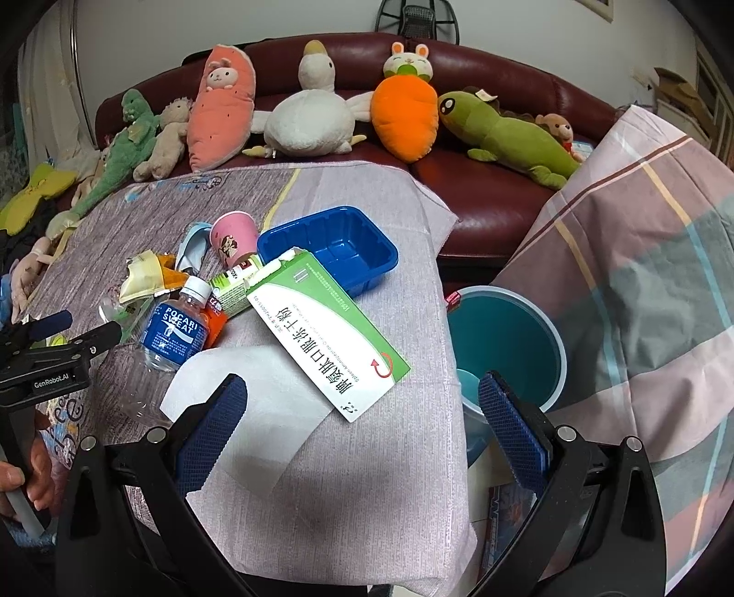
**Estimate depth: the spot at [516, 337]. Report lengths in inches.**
Approximately 18.2 inches

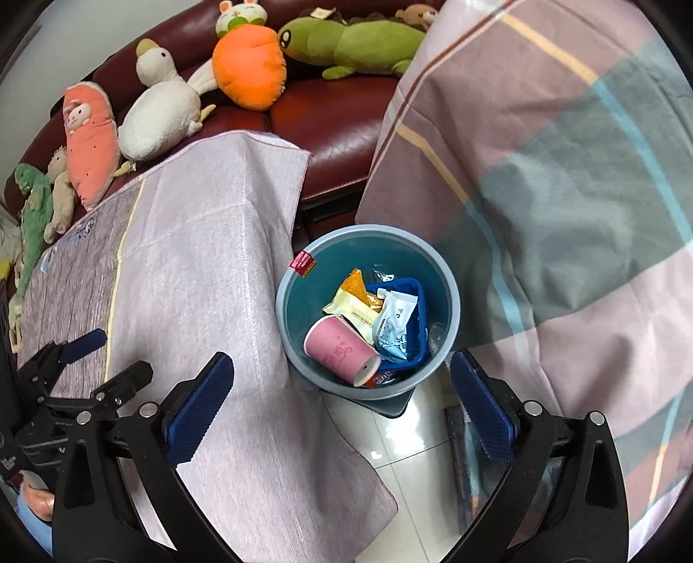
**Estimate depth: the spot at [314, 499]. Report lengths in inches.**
Approximately 7.2 inches

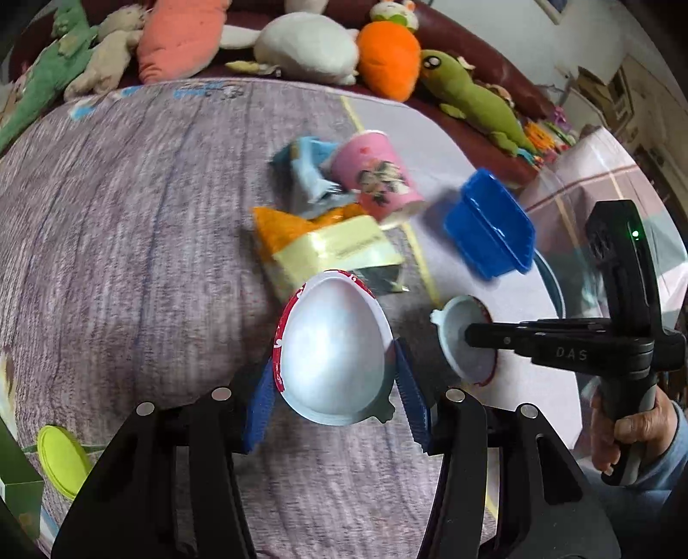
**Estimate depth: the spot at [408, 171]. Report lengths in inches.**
Approximately 13.1 inches

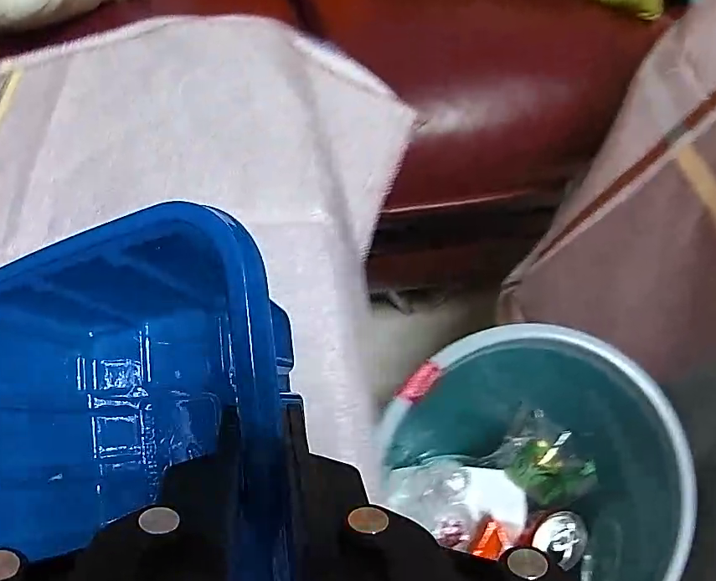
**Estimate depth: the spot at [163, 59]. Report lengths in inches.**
Approximately 14.4 inches

